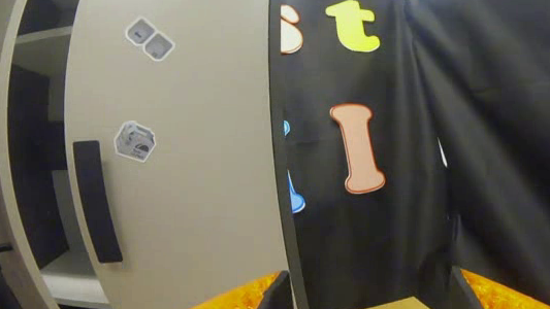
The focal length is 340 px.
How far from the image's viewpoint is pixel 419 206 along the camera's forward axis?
100.4cm

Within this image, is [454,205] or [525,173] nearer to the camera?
[525,173]

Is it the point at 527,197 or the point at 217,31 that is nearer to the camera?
the point at 217,31

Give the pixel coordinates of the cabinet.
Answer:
[19, 15]

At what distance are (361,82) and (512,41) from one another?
52.4cm

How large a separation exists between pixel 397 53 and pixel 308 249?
88.2 cm

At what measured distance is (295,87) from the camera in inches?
38.42

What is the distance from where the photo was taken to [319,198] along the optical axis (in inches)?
36.20

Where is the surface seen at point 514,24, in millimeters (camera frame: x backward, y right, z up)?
(-679, 660, 432)

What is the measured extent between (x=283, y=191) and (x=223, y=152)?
92 millimetres

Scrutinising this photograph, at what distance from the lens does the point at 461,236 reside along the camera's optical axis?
3.053 feet

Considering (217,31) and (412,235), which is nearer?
(217,31)

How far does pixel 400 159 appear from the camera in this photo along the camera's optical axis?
3.431ft

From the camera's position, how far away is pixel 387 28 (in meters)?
1.164

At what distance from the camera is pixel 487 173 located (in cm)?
80.2

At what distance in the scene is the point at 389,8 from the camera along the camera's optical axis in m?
1.191

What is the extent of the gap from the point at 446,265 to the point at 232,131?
95.3 cm

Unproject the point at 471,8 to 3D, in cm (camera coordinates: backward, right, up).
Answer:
(-84.0, 62.0, 55.9)
